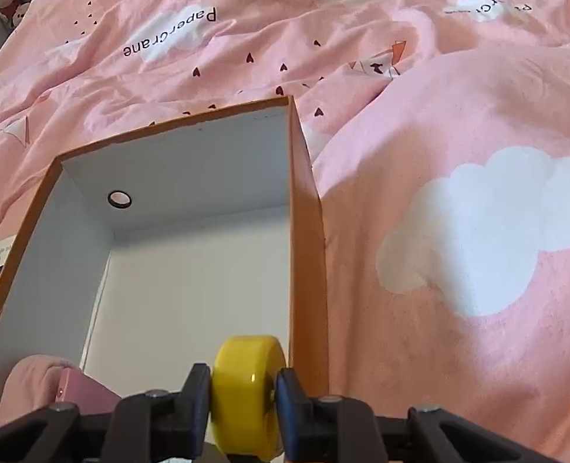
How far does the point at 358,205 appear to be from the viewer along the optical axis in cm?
33.8

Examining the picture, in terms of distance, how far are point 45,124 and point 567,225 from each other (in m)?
0.64

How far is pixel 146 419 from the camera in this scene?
0.08 metres

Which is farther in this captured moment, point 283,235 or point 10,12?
point 10,12

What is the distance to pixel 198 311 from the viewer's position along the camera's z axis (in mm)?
352

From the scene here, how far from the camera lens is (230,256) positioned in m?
0.38

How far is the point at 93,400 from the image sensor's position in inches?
9.94

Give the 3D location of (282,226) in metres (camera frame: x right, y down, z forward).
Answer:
(-0.003, -0.005, 0.388)

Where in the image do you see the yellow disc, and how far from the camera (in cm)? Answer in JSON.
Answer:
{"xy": [246, 395], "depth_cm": 11.9}

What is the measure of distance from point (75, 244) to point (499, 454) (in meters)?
0.38

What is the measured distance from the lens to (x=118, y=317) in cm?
36.7

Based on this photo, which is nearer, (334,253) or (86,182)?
(334,253)

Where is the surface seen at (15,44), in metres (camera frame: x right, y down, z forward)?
(-0.646, -0.485, 0.870)

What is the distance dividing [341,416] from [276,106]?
10.67 inches

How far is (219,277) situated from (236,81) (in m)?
0.31

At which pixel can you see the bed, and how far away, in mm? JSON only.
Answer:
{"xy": [487, 242], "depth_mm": 227}

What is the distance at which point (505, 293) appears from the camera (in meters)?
0.20

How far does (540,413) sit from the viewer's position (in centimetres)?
16.6
